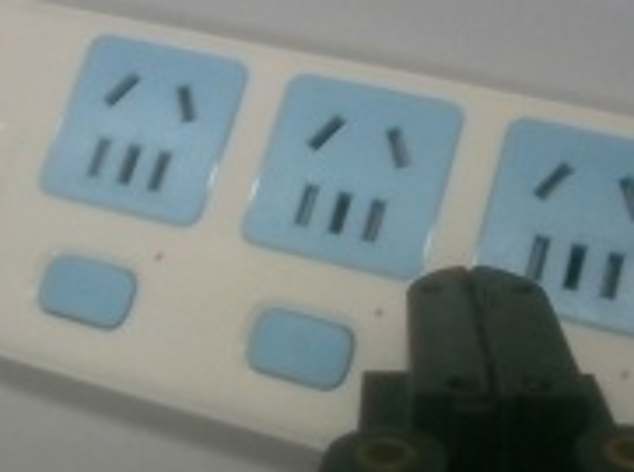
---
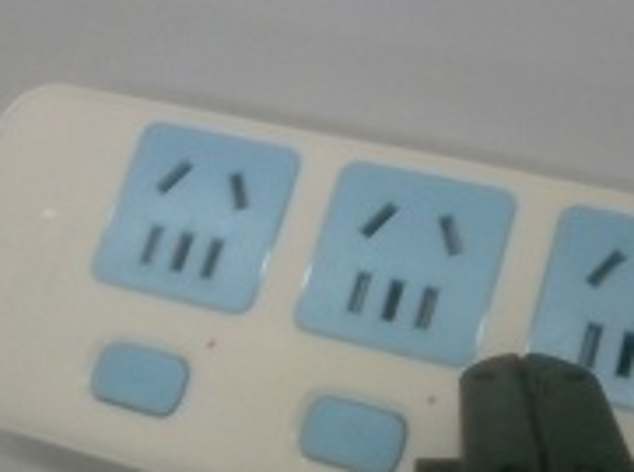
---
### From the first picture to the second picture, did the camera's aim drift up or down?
Up

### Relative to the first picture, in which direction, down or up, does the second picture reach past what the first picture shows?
Up

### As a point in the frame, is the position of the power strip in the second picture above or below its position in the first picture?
Below

